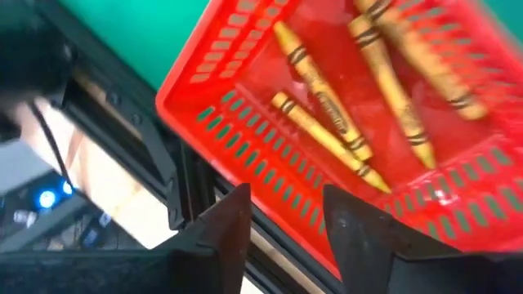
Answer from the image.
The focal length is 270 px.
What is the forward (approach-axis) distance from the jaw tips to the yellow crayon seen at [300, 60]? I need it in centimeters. Close to 5.6 centimeters.
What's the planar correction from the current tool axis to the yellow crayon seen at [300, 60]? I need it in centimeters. Move 1.0 centimeters right and 5.2 centimeters up.
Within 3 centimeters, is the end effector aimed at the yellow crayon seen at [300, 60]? no
